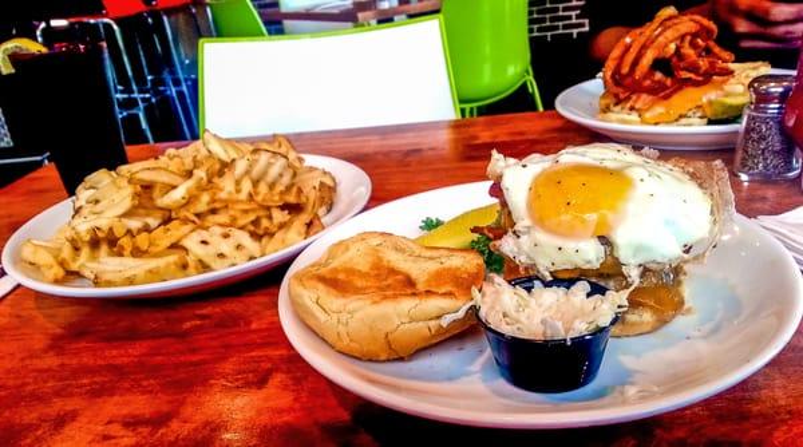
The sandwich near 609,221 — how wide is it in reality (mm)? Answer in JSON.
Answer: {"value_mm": 131}
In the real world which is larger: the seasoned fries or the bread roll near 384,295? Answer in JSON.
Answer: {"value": "seasoned fries"}
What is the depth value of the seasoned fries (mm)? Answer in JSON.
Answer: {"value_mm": 674}
